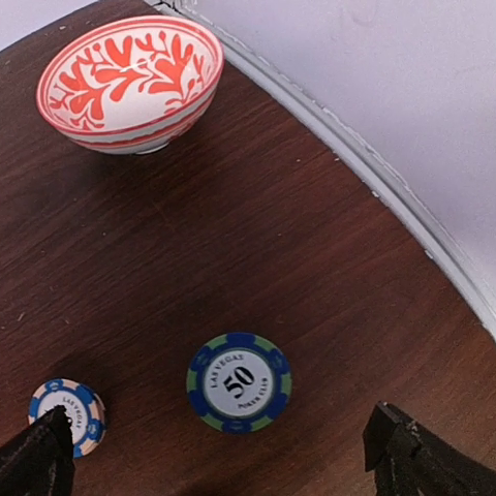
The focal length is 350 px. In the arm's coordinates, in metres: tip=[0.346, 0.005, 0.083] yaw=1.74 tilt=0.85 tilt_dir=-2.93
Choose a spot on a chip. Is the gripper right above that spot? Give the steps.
Chip: at (238, 376)
Going straight down, the gripper lands at: (227, 425)
Error right in the picture ≈ 0.004 m
Error up in the picture ≈ 0.020 m
Picture right, in the arm's axes = (cos(yaw), sin(yaw)) = (cos(1.74), sin(1.74)) = (-0.168, 0.986)
Picture up, in the arm's axes = (-sin(yaw), cos(yaw)) = (-0.986, -0.168)
Move = error right × picture right + error up × picture up = 0.004 × (-0.168, 0.986) + 0.020 × (-0.986, -0.168) = (-0.020, 0.001) m
Target = tip + move = (0.346, 0.005) + (-0.020, 0.001) = (0.326, 0.006) m
Distance to move = √((-0.020)² + 0.001²) = 0.02002 m
Lined up (within 0.02 m)? 0.02002 ≥ 0.02, so no
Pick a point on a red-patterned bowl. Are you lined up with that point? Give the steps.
Red-patterned bowl: at (130, 85)
Going straight down, the gripper lands at: (227, 425)
Error right in the picture ≈ -0.064 m
Error up in the picture ≈ 0.214 m
Picture right, in the arm's axes = (cos(yaw), sin(yaw)) = (cos(1.74), sin(1.74)) = (-0.168, 0.986)
Picture up, in the arm's axes = (-sin(yaw), cos(yaw)) = (-0.986, -0.168)
Move = error right × picture right + error up × picture up = -0.064 × (-0.168, 0.986) + 0.214 × (-0.986, -0.168) = (-0.200, -0.099) m
Target = tip + move = (0.346, 0.005) + (-0.200, -0.099) = (0.146, -0.094) m
Distance to move = √((-0.200)² + (-0.099)²) = 0.223 m
Lined up (within 0.02 m)? 0.223 ≥ 0.02, so no
